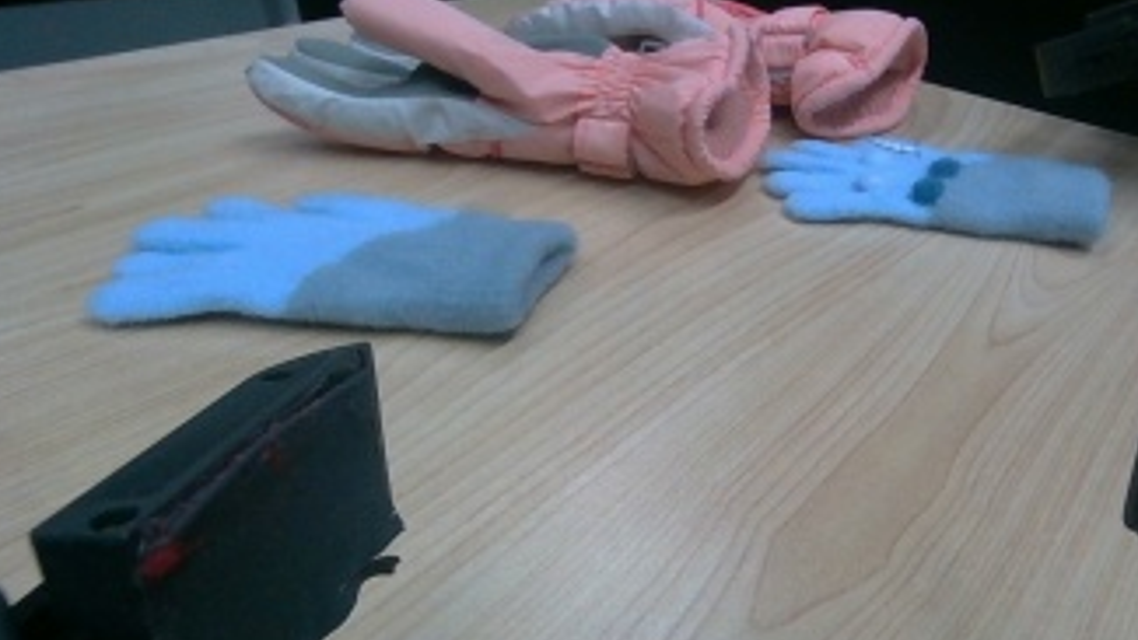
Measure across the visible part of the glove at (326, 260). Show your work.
Actual size ≈ 13.7 cm
Edges: (125, 255), (566, 268)
Apparent size = √((566 − 125)² + (268 − 255)²) = 441 px
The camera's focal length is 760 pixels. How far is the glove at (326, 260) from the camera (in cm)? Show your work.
Distance = focal length × actual size ÷ apparent size = 760 × 13.7 ÷ 441 = 23.6 cm
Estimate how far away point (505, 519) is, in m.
0.17
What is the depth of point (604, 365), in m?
0.21
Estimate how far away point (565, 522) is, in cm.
16.6
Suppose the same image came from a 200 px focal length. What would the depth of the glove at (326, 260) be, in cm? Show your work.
Distance = focal length × actual size ÷ apparent size = 200 × 13.7 ÷ 441 = 6.2 cm
